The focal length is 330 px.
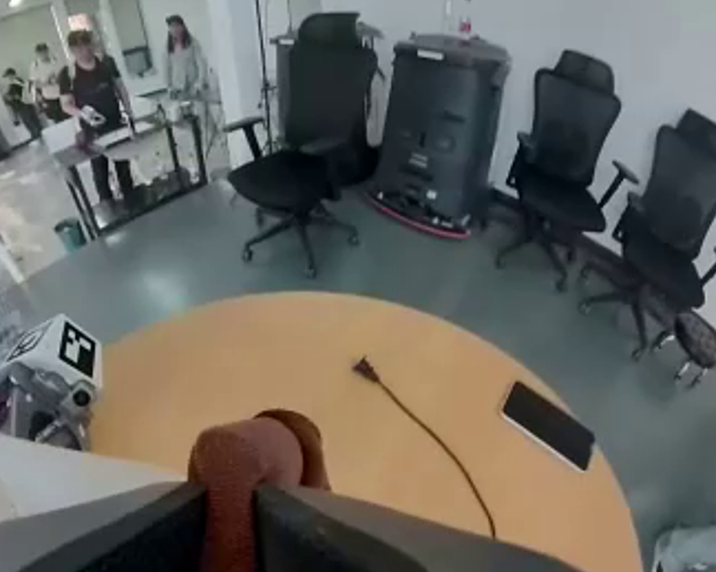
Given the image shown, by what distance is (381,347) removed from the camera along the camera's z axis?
560 millimetres

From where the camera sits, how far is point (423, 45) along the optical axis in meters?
1.554

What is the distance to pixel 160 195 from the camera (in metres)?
2.118

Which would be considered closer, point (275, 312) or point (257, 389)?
point (257, 389)

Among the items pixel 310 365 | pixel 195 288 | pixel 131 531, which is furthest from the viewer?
pixel 195 288

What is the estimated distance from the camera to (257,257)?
1757 millimetres

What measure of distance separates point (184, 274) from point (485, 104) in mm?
1785

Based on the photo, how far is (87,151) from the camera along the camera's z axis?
1.580m

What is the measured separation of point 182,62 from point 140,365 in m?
3.809

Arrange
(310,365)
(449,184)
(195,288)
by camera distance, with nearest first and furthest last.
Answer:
1. (310,365)
2. (195,288)
3. (449,184)

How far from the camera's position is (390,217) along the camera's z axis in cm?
213.2

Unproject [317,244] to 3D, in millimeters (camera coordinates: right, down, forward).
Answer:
(-221, -237, 1881)

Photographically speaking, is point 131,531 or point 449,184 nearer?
point 131,531

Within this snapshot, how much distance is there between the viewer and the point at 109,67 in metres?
1.809

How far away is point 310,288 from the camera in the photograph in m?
1.625

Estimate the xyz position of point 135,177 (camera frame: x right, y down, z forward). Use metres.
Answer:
(-1.663, -0.914, 2.167)

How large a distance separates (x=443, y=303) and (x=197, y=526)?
5.387 ft

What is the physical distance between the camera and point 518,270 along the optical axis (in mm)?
1919

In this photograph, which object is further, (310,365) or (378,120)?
(378,120)

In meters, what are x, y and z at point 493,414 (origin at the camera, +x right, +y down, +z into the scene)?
(0.213, 0.185, 0.502)

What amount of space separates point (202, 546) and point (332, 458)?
365 millimetres

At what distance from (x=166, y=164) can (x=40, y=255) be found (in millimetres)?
1234

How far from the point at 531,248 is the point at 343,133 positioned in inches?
52.07
